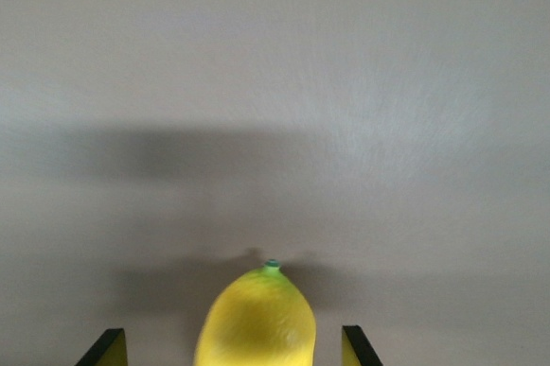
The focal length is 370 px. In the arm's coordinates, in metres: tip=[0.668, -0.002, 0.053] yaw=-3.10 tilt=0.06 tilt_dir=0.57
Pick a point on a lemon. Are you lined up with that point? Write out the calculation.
Lemon: at (253, 361)
Spot straight below the gripper: (236, 324)
Gap right in the picture: about 0.008 m
Gap up in the picture: about -0.013 m
Picture right, in the arm's axes = (cos(yaw), sin(yaw)) = (cos(-3.10), sin(-3.10)) = (-0.999, -0.042)
Picture up, in the arm's axes = (-sin(yaw), cos(yaw)) = (0.042, -0.999)
Move = gap right * picture right + gap up * picture up = 0.008 * (-0.999, -0.042) + (-0.013) * (0.042, -0.999) = (-0.009, 0.013) m
Target = tip + move = (0.668, -0.002) + (-0.009, 0.013) = (0.659, 0.011) m
Length of the move = sqrt((-0.009)^2 + 0.013^2) = 0.016 m
Lined up (within 0.02 m)? 0.016 < 0.02, so yes
